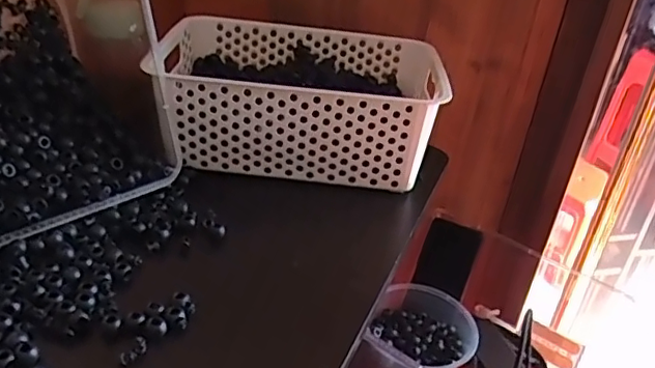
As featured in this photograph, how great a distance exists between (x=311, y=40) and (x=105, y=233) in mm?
355

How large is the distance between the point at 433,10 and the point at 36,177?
19.69 inches

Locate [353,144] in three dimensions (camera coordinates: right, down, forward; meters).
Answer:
(0.026, -0.039, 0.591)

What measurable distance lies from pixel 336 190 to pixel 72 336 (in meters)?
0.31

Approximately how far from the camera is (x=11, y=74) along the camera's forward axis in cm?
55.3

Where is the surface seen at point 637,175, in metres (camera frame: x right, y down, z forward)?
(0.414, -0.011, 0.795)

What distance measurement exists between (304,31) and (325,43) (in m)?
0.03

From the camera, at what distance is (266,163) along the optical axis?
61.2cm

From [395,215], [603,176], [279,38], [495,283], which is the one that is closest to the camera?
[395,215]

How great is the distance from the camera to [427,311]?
796 mm

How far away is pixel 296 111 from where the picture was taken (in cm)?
57.2

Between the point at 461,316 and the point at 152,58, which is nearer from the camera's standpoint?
the point at 152,58

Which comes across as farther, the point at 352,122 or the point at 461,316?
the point at 461,316

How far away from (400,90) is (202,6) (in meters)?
0.49

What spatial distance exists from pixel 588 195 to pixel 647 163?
92.4cm

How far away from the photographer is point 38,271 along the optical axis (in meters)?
0.46

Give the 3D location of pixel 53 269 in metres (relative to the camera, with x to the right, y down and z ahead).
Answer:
(-0.216, 0.067, 0.461)

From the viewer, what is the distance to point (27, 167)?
0.52 meters

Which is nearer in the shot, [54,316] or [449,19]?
[54,316]

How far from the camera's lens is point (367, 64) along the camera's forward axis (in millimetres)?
738

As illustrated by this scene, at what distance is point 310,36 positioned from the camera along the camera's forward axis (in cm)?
72.4

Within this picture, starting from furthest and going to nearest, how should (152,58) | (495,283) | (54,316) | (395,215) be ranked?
(495,283) > (395,215) > (152,58) > (54,316)

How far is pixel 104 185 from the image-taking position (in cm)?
53.4
